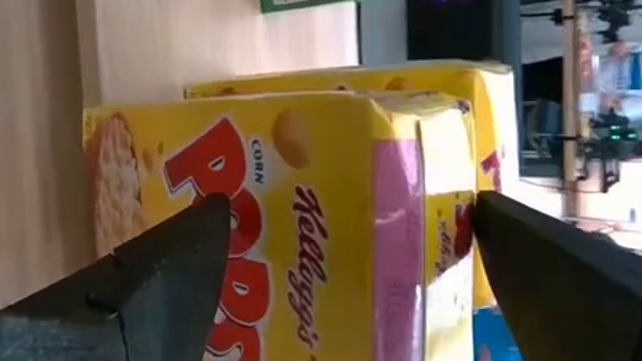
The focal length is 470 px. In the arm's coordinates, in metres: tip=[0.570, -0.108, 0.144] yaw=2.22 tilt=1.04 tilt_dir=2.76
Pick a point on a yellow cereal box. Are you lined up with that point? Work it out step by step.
Yellow cereal box: at (292, 230)
Going straight down, the gripper lands at: (361, 208)
Gap right in the picture ≈ -0.017 m
Gap up in the picture ≈ -0.005 m
Picture right, in the arm's axes = (cos(yaw), sin(yaw)) = (cos(2.22), sin(2.22)) = (-0.605, 0.797)
Picture up, in the arm's axes = (-sin(yaw), cos(yaw)) = (-0.797, -0.605)
Move = gap right × picture right + gap up × picture up = -0.017 × (-0.605, 0.797) + (-0.005) × (-0.797, -0.605) = (0.014, -0.011) m
Target = tip + move = (0.570, -0.108) + (0.014, -0.011) = (0.584, -0.119) m
Length of the move = √(0.014² + (-0.011)²) = 0.018 m
Lined up (within 0.02 m)? 0.018 < 0.02, so yes
